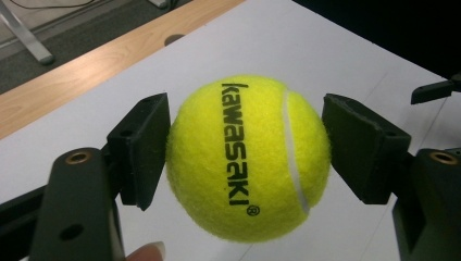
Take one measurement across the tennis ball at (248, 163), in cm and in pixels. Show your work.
Physical size ≈ 5.3 cm
Opposite edges: (248, 75), (248, 241)
Apparent size = 241 − 75 = 166 px
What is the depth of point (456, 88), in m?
0.278
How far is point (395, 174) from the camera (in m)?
0.077
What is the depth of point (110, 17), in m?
1.534
